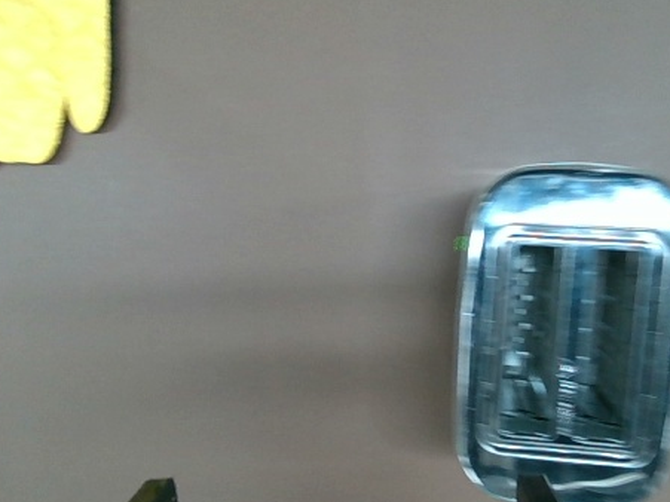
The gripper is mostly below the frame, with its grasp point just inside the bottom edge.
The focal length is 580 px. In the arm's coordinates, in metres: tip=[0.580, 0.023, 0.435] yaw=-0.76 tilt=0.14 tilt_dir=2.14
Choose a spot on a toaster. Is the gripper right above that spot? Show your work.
Toaster: pixel (575, 328)
Where the gripper would land: (426, 298)
Error right in the image: about 0.117 m
Error up in the image: about -0.002 m
Image right, in the arm's axes = (cos(yaw), sin(yaw)) = (cos(-0.76), sin(-0.76)) = (0.725, -0.689)
Image up, in the arm's axes = (-sin(yaw), cos(yaw)) = (0.689, 0.725)
Move = error right * image right + error up * image up = 0.117 * (0.725, -0.689) + (-0.002) * (0.689, 0.725) = (0.083, -0.082) m
Target = tip + move = (0.580, 0.023) + (0.083, -0.082) = (0.663, -0.059) m
Length of the move = sqrt(0.083^2 + (-0.082)^2) = 0.117 m
Lined up (within 0.02 m)? 0.117 >= 0.02, so no
